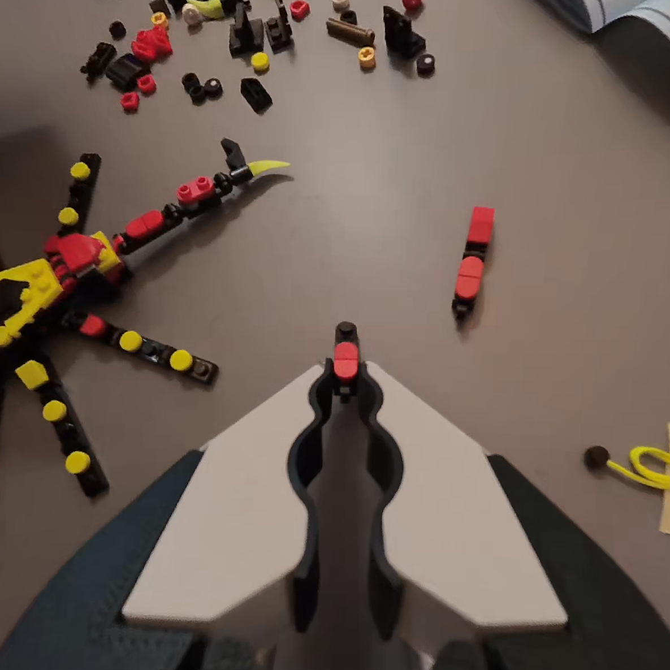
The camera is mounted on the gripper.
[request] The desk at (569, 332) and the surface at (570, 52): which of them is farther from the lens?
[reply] the surface at (570, 52)
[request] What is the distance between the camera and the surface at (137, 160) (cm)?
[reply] ~23.0cm
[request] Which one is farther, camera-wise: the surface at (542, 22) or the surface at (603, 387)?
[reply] the surface at (542, 22)
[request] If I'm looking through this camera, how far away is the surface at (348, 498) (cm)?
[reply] ~14.7cm
